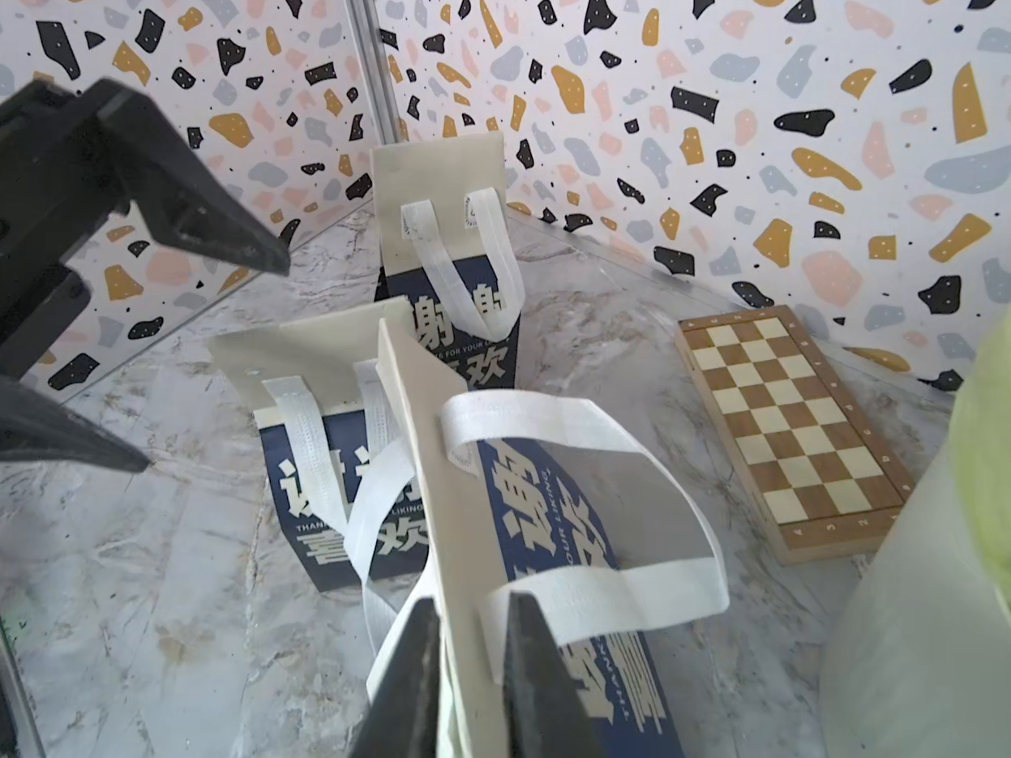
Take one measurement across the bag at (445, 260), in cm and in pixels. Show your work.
Real size ≈ 11.6 cm
Edge pixels: (382, 262), (516, 259)
Size in the image = √((516 - 382)² + (262 - 259)²) = 134 px
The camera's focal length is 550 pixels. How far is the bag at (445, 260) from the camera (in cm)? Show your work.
Depth = focal length · real size / size in the image = 550 · 11.6 / 134 = 47.6 cm
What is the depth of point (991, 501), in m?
0.20
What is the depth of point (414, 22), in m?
0.80
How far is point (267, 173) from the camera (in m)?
0.85
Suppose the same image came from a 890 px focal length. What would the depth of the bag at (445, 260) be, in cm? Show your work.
Depth = focal length · real size / size in the image = 890 · 11.6 / 134 = 77.0 cm
